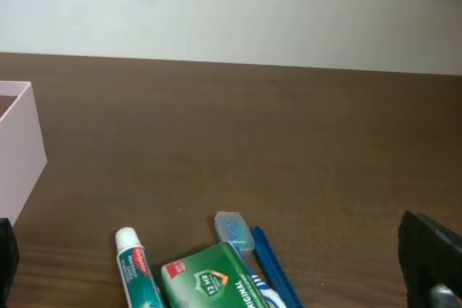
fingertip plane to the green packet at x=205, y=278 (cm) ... 10
